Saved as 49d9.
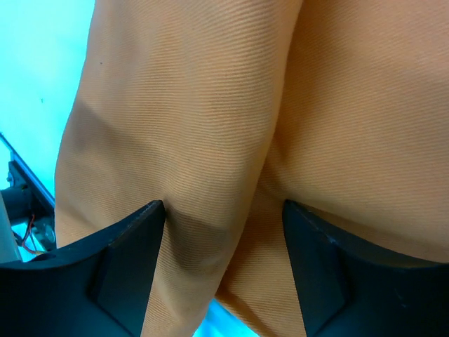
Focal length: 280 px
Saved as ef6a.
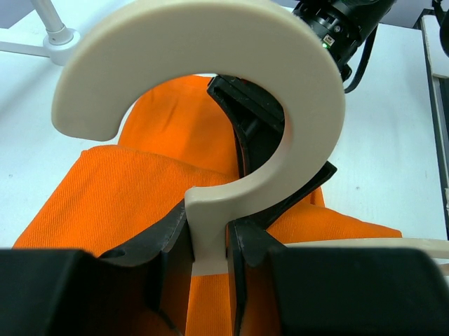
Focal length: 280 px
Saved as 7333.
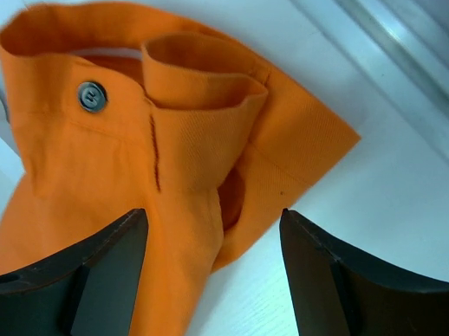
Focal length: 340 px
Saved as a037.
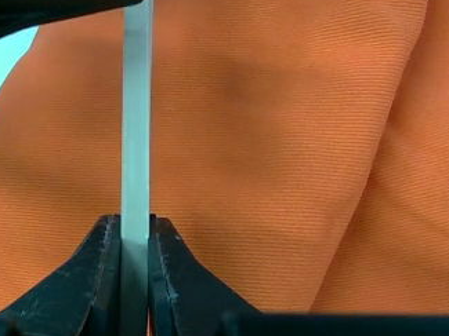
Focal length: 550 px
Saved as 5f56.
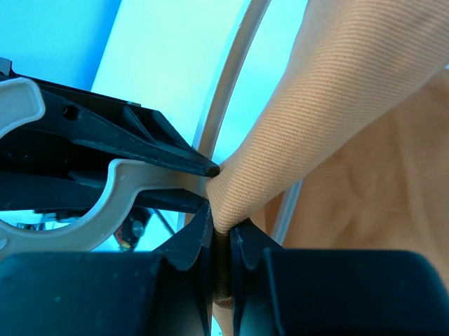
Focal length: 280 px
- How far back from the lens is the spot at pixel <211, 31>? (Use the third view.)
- 225 millimeters
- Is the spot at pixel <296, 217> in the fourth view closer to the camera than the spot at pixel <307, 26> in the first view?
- Nope
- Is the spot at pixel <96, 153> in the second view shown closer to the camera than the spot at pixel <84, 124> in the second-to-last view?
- Nope
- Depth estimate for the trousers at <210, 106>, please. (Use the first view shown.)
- 109 millimeters
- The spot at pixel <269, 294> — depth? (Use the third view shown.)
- 259 millimeters
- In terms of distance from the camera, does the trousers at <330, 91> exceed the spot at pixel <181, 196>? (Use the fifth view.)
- Nope
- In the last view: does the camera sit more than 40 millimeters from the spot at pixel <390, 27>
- Yep
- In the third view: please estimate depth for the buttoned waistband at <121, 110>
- 217 millimeters
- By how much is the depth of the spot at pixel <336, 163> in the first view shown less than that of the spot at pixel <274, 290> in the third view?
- 139 millimeters
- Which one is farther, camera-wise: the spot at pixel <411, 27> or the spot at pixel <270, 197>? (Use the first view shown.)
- The spot at pixel <270, 197>
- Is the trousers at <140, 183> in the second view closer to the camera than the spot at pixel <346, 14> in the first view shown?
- Nope
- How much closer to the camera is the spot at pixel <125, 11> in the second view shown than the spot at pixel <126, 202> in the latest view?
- 75 millimeters
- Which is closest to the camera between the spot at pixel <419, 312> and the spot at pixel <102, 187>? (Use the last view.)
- The spot at pixel <419, 312>
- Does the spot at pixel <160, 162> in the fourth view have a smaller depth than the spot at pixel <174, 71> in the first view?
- Nope
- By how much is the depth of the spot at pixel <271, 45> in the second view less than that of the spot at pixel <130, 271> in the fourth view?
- 55 millimeters
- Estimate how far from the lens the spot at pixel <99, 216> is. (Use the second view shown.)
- 220 millimeters
